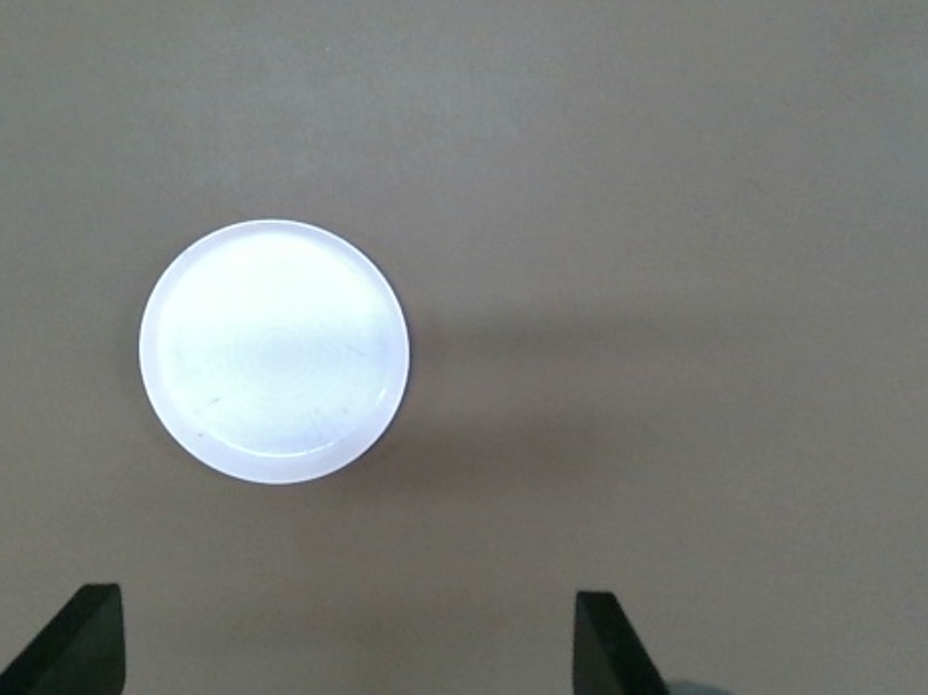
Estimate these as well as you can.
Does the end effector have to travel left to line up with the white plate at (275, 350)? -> yes
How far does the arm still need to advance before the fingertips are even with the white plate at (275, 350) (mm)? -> 381 millimetres
